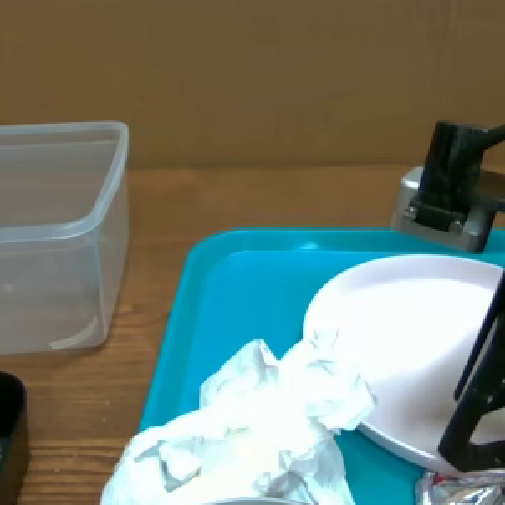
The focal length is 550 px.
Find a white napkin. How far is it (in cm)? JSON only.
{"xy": [249, 447], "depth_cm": 23.8}
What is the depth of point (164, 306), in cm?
40.4
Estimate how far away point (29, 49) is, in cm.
57.8
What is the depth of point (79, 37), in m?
0.569
